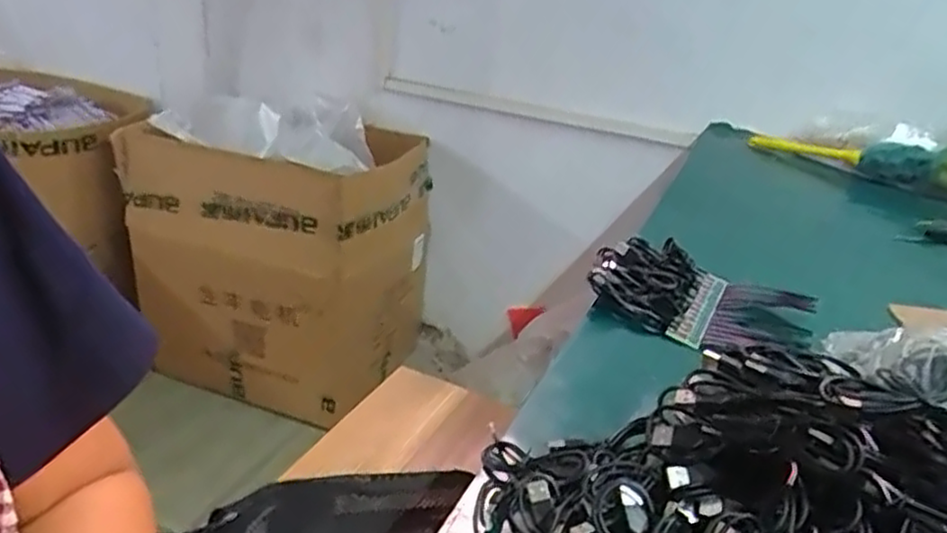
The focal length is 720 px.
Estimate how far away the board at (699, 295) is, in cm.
74.7
